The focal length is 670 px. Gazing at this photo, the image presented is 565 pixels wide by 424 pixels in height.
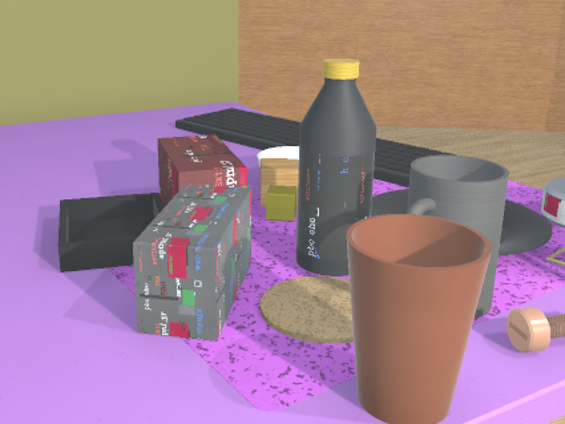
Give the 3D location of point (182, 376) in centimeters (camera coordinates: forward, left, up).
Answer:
(44.4, 6.6, -10.8)

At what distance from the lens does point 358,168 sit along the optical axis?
1.826 ft

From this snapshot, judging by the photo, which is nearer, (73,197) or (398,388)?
(398,388)

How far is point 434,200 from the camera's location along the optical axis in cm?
49.7

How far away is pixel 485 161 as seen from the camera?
0.536m

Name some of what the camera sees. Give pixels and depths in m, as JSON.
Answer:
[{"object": "cup", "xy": [412, 311], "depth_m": 0.368}, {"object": "block", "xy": [281, 202], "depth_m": 0.697}, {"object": "tray", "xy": [103, 225], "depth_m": 0.675}, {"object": "bolt", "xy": [541, 328], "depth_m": 0.470}]

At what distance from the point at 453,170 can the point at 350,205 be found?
0.088 metres

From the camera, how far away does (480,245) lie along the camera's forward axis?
1.301 feet

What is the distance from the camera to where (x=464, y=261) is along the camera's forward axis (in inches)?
16.25

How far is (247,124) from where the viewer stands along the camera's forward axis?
40.80 inches

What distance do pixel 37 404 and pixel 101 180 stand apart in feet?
1.459

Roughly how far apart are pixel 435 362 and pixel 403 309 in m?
0.040

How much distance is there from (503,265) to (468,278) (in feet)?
0.895

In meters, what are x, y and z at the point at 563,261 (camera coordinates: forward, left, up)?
(0.630, -0.255, -0.044)

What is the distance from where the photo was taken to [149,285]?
1.560 ft

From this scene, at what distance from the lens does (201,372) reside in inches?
17.67
